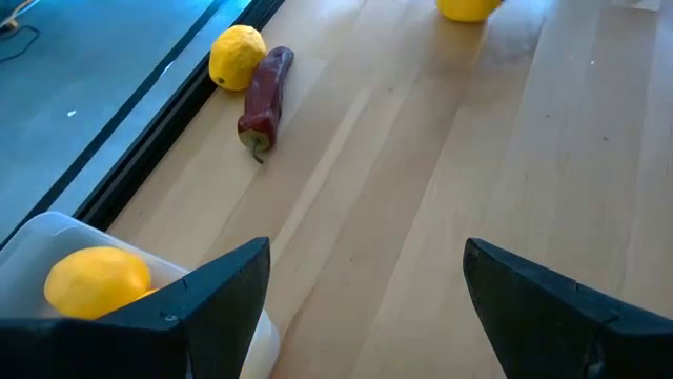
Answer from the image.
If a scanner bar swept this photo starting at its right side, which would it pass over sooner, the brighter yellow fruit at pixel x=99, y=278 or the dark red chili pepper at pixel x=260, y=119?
the dark red chili pepper
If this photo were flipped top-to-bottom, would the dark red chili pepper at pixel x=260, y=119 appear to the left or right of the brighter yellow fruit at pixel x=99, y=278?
right
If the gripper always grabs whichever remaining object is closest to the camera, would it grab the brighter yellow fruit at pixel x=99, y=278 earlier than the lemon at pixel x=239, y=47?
yes
